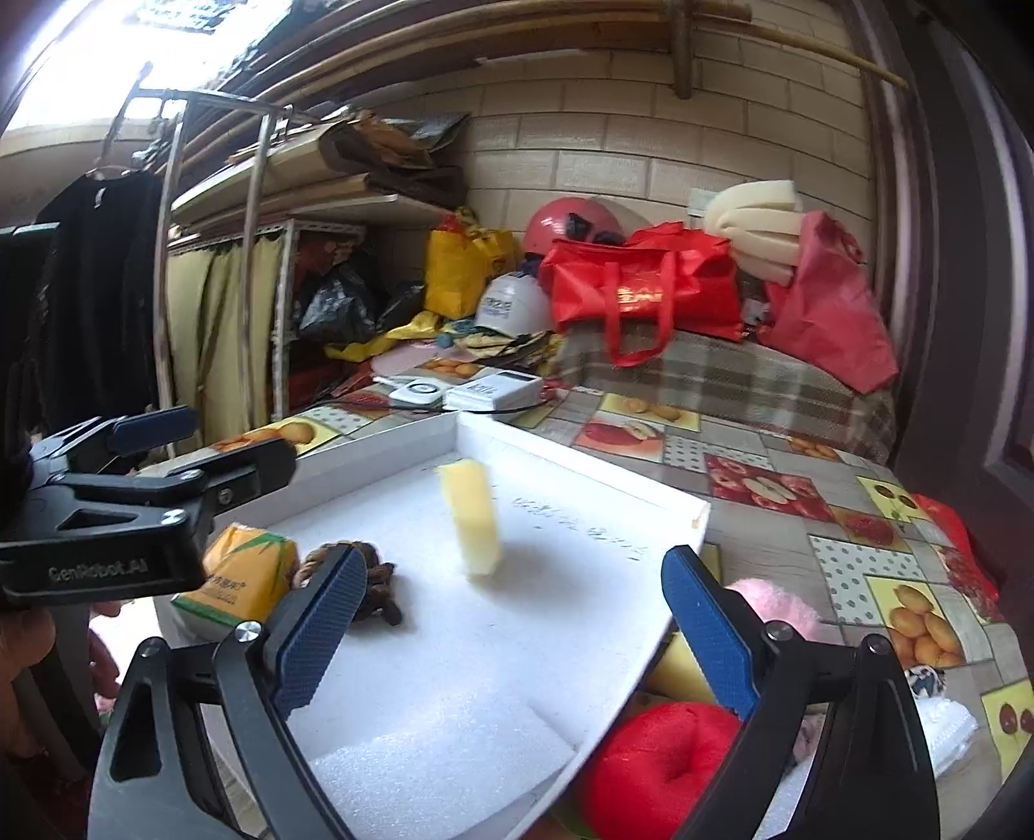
**Tell me which of the pink pompom and the white foam sheet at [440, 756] is more distant from the lens.**
pink pompom

**How far from the camera would you say the tissue pack is? In cm, please. Round it. Digits only.**
16

**Nearer to camera: the yellow sponge at [475, 524], or the tray?**
yellow sponge

**From where this photo was taken, how far away is the yellow-green sponge at [679, 672]? In cm, please. Round it. Digits only.**
15

